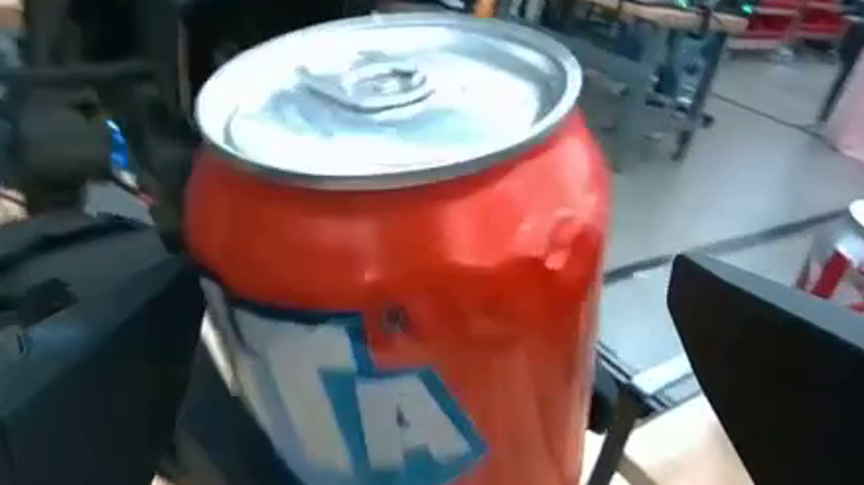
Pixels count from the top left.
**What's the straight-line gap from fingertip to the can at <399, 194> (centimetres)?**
The Euclidean distance from the gripper fingertips to the can at <399, 194> is 3.4 centimetres.

